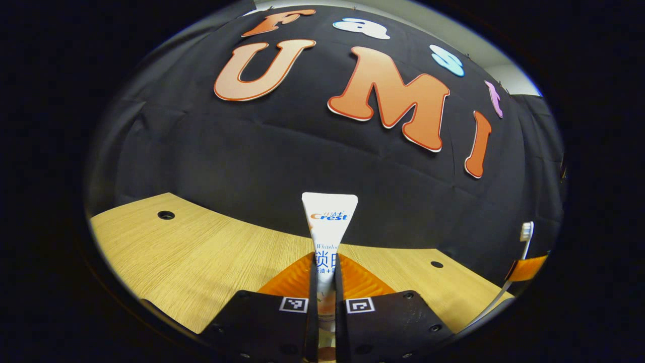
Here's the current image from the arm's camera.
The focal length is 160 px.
[request] Pick the farther one: the spot at pixel [259, 220] or the spot at pixel [283, 111]. Reply in plain English.
[reply] Probably the spot at pixel [259, 220].
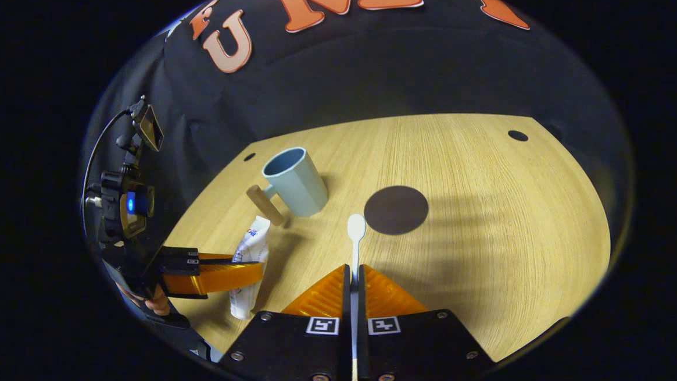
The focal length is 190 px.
[request] Pick the farther one: the spot at pixel [404, 311] or the spot at pixel [376, 213]. Reply in plain English.
[reply] Probably the spot at pixel [376, 213].
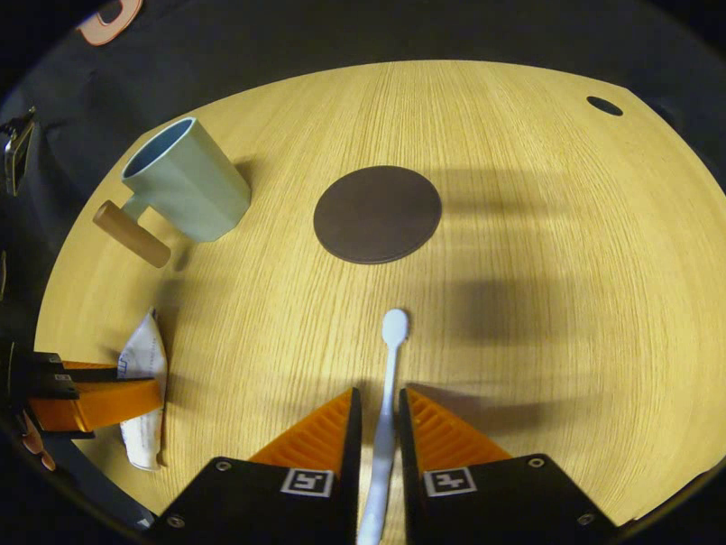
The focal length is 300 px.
[request] Pick the farther one: the spot at pixel [363, 207] or the spot at pixel [367, 476]. Reply in plain English.
[reply] Probably the spot at pixel [363, 207].
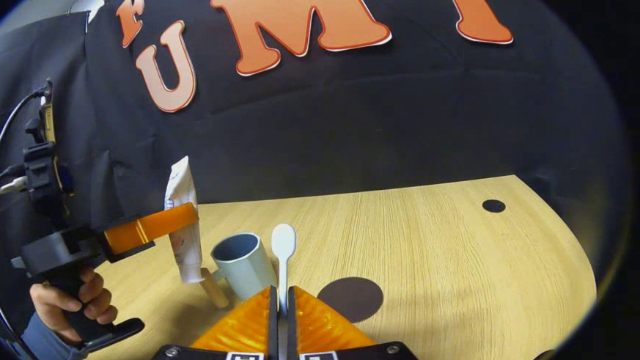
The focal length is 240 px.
[request] Pick the farther one: the spot at pixel [177, 152] or the spot at pixel [261, 90]. Reply in plain English.
[reply] Probably the spot at pixel [177, 152].
